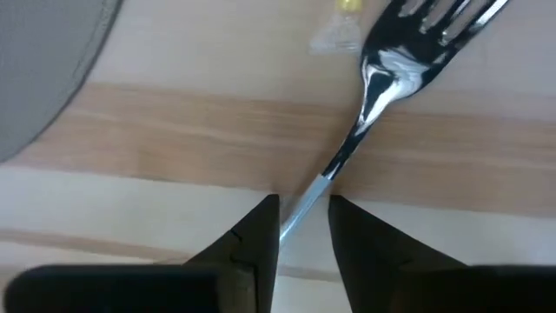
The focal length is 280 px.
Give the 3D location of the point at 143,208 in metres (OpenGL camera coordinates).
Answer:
(-0.051, -0.019, -0.106)

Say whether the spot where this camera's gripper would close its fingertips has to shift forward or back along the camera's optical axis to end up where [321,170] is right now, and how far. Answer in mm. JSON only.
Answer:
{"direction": "back", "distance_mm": 20}

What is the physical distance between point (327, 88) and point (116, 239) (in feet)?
0.34

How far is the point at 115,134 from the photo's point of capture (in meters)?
0.10

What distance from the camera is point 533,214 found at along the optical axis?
0.275ft

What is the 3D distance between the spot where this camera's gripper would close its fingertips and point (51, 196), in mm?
100

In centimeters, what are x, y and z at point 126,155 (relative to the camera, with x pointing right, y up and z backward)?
(-5.3, 0.1, -9.7)

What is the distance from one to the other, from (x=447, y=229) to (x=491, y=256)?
1.8 cm

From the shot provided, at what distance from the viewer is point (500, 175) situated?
0.265 ft

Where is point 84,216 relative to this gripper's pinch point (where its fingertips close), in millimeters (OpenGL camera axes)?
(-88, -5, -3)

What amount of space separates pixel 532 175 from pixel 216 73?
0.310 ft

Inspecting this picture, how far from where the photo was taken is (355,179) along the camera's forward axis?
0.09 m

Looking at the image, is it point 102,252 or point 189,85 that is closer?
point 189,85

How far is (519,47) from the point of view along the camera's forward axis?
2.67 inches

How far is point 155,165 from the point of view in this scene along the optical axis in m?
0.10

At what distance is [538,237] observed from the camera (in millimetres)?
87

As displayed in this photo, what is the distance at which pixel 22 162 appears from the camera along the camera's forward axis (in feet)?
0.35

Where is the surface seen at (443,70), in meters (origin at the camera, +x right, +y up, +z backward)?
(0.044, 0.023, -0.074)

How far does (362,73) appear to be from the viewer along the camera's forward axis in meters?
0.08

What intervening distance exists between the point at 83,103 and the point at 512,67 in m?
0.12

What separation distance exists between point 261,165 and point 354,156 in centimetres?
2.9

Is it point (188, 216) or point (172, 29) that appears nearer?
point (172, 29)

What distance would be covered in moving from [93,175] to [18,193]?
3.8 centimetres

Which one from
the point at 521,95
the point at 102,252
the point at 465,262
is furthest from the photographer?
the point at 102,252

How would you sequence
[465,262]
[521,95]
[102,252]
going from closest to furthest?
[521,95]
[465,262]
[102,252]

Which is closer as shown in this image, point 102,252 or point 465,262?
point 465,262

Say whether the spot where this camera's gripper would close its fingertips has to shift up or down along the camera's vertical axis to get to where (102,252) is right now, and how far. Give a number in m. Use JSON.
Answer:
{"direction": "down", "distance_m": 0.022}
